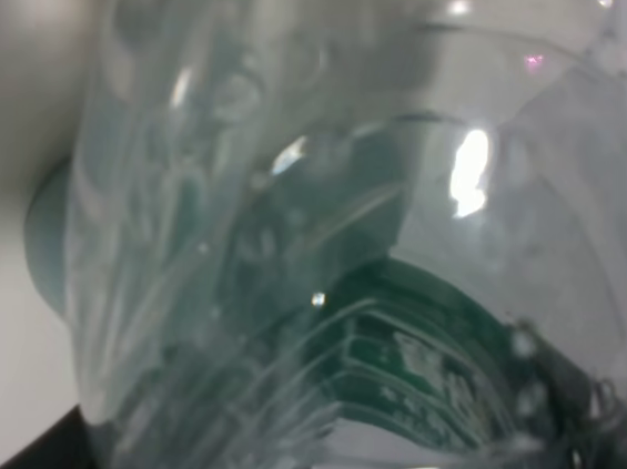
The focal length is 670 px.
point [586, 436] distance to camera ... 0.109 meters.
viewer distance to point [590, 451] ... 0.108 meters.
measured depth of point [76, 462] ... 0.097 meters.
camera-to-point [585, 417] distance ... 0.110 meters.
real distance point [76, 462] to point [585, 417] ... 0.078 meters.
